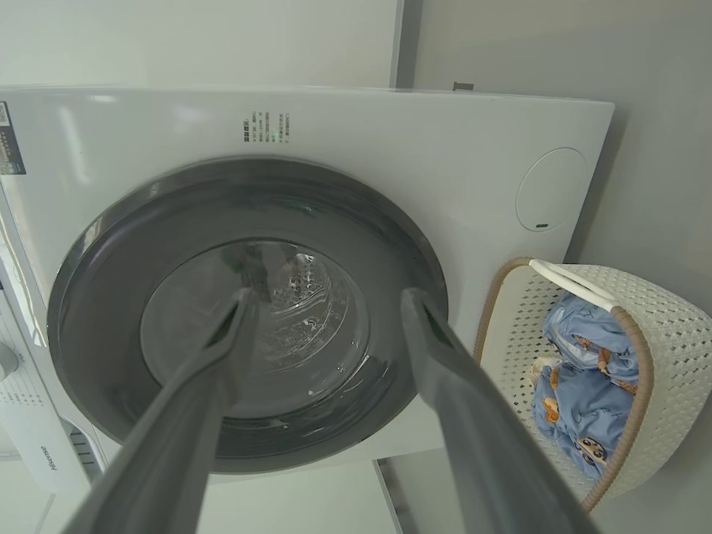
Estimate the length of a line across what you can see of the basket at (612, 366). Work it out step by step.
Physical size ≈ 23.2 cm
Edge pixels: (535, 259), (674, 450)
Size in pixels = √((674 - 535)² + (450 - 259)²) = 236 px
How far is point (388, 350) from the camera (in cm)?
48.5
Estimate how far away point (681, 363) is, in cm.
30.4
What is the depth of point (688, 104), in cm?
35.0
